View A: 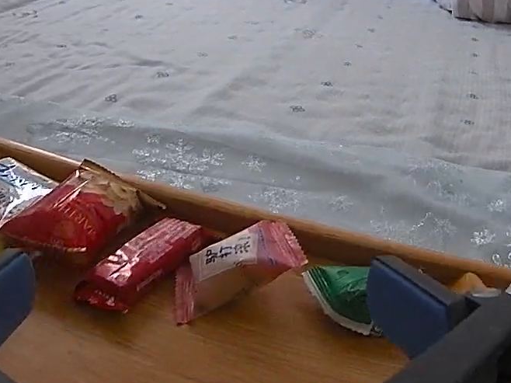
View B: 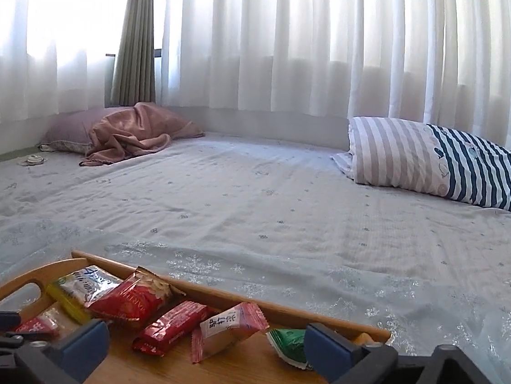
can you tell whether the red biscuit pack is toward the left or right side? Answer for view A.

left

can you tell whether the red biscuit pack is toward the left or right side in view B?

left

